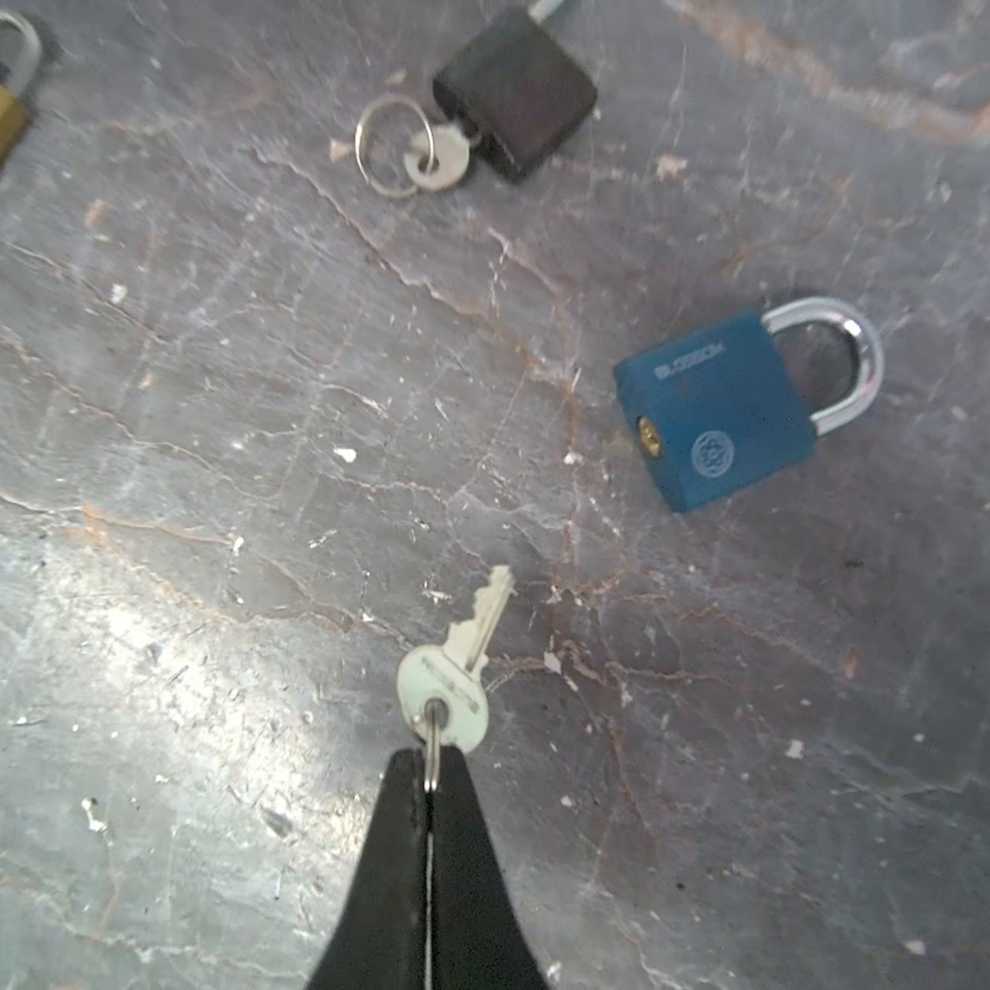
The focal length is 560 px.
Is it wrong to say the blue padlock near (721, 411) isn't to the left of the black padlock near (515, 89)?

no

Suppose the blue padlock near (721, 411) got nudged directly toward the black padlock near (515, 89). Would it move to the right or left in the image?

left

